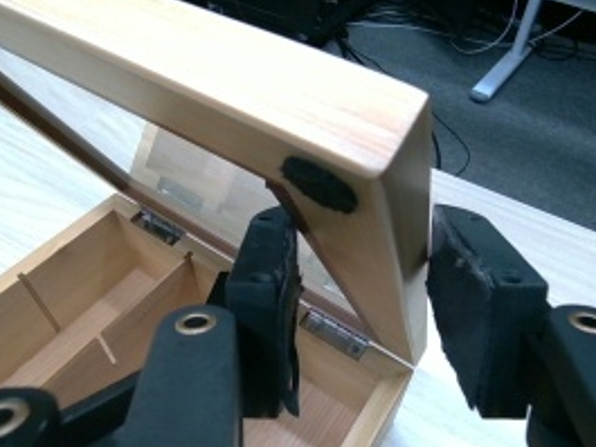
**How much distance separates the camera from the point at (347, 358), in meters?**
~0.263 meters

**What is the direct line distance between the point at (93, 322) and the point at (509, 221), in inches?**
~13.8 inches

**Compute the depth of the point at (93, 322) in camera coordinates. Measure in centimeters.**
~35.2 centimeters

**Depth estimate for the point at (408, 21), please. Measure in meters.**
~2.040 meters

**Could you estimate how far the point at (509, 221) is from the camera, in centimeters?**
~43.0 centimeters

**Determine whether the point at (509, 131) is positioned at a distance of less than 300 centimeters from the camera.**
yes

